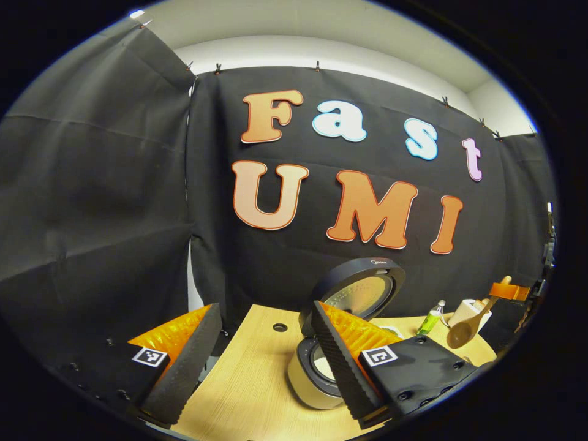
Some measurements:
I'm wondering how far point (270,98) is from the dark-lidded rice cooker at (354,293). I need it in mm. Answer: about 937 mm
Are the camera and the dark-lidded rice cooker at (354,293) separated by more than 700 mm? Answer: nope
Estimate the distance between the camera and point (200,315). I need it in mm. Answer: about 114 mm
